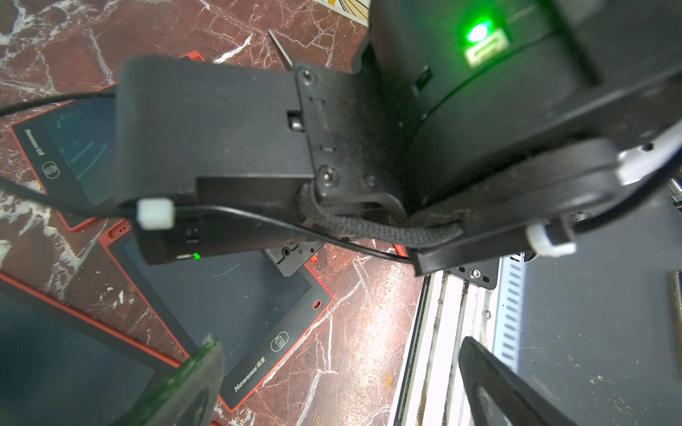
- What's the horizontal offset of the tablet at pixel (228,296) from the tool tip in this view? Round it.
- 12 centimetres to the left to line up with the tablet at pixel (228,296).
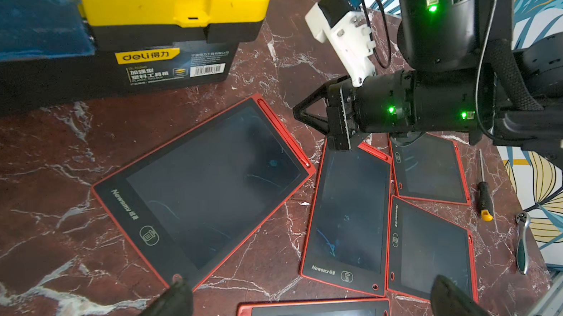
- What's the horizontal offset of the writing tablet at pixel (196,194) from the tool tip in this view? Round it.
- 13 centimetres to the left to line up with the writing tablet at pixel (196,194).
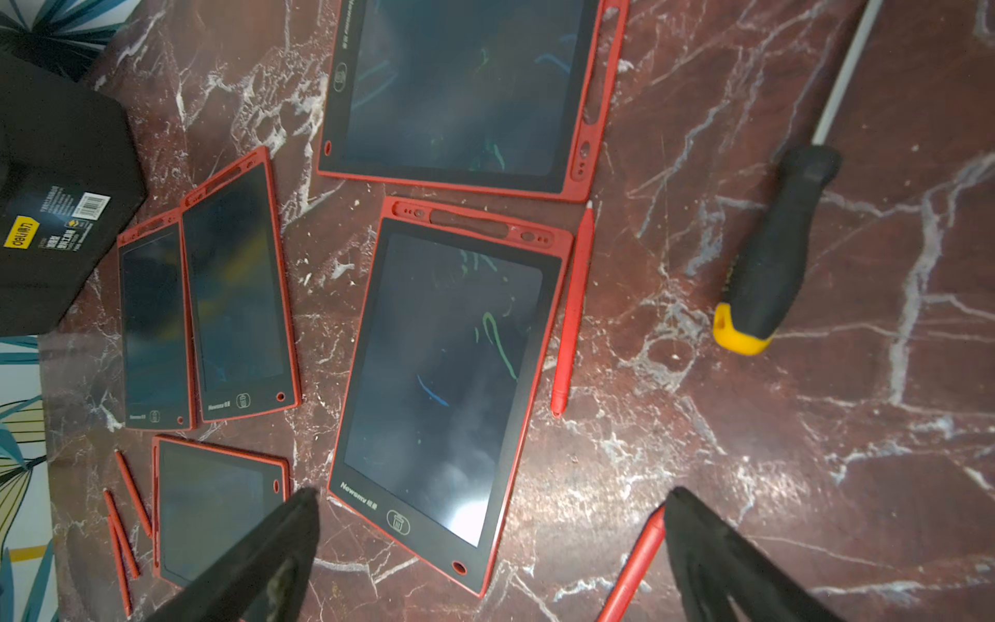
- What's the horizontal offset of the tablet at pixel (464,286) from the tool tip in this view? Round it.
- 2 centimetres to the left to line up with the tablet at pixel (464,286).
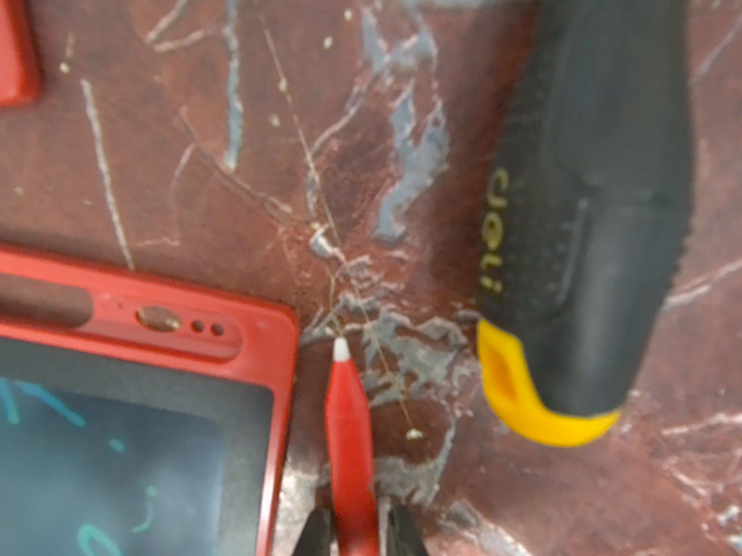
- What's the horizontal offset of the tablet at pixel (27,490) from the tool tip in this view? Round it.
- 7 centimetres to the left to line up with the tablet at pixel (27,490).
